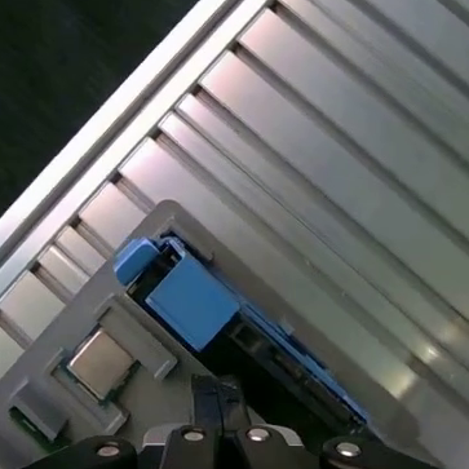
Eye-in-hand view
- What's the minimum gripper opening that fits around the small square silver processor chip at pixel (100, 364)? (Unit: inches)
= 1.2
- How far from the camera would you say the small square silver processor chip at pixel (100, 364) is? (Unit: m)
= 0.312
